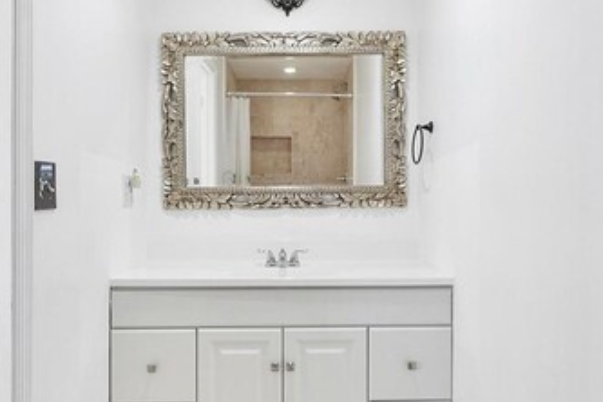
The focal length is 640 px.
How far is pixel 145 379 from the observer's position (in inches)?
93.2

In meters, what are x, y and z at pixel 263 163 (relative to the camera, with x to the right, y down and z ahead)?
(-0.18, -0.17, 2.95)

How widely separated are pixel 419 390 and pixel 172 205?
4.38 feet

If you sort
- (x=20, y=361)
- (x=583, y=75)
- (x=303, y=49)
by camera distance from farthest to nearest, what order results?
(x=303, y=49) > (x=20, y=361) > (x=583, y=75)

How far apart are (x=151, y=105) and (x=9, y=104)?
4.58ft

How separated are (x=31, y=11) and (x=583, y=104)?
1297mm

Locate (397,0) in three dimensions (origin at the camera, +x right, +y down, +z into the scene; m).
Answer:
(0.44, -0.93, 2.96)

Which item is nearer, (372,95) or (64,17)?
(64,17)

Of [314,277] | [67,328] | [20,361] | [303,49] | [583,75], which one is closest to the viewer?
[583,75]

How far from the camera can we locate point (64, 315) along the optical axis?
185 cm

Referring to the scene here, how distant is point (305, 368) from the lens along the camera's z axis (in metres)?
2.41

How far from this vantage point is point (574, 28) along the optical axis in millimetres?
1345

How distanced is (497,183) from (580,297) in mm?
568

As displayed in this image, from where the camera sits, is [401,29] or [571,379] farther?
[401,29]

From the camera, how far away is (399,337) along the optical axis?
2.41 metres

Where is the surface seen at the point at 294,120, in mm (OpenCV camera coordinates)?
(-35, -374, 2959)

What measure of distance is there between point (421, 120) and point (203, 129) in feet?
3.24

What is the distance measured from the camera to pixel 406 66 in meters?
2.95

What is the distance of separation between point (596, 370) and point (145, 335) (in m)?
1.60

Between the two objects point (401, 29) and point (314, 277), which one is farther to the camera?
point (401, 29)

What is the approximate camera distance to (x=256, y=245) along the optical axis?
9.73ft

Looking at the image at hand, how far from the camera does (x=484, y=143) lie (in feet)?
6.42

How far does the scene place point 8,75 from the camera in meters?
1.52
